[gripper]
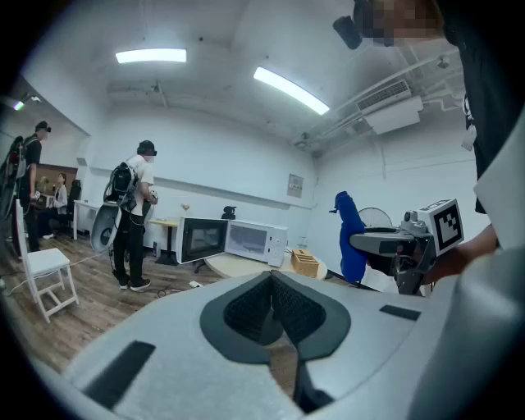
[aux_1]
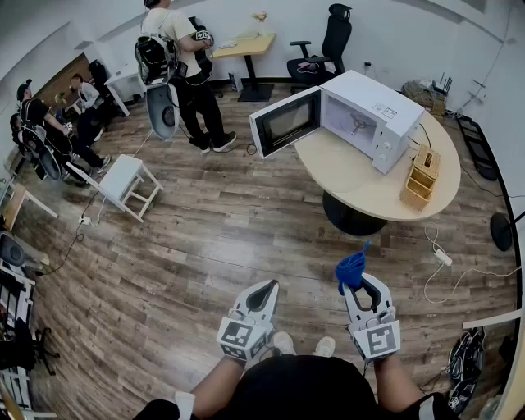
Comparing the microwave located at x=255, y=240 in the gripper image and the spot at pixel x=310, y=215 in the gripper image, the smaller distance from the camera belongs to the microwave located at x=255, y=240 in the gripper image.
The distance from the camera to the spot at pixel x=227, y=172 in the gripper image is 2.5 m.
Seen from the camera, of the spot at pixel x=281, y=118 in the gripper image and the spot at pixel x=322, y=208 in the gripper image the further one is the spot at pixel x=322, y=208 in the gripper image.
